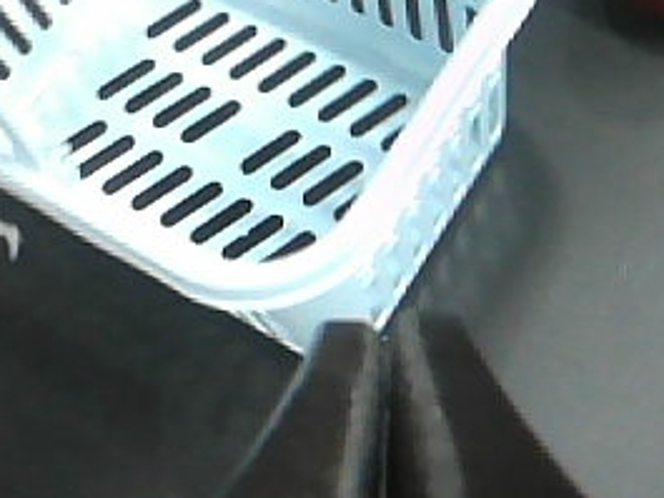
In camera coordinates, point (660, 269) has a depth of 530 mm.
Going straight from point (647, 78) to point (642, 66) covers 7 mm.
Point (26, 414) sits 555 mm from the camera.
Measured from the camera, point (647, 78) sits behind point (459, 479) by 477 mm.
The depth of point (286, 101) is 585 mm.
